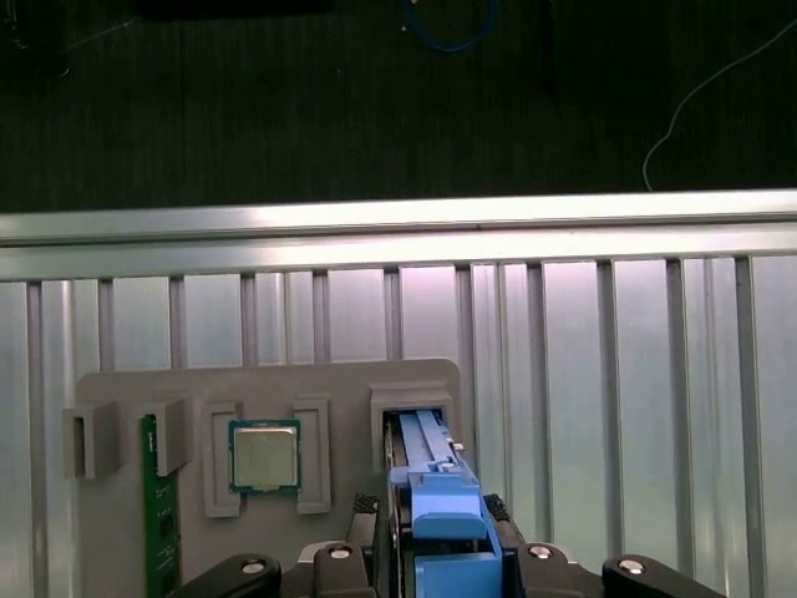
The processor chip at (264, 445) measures 3.4 centimeters across.
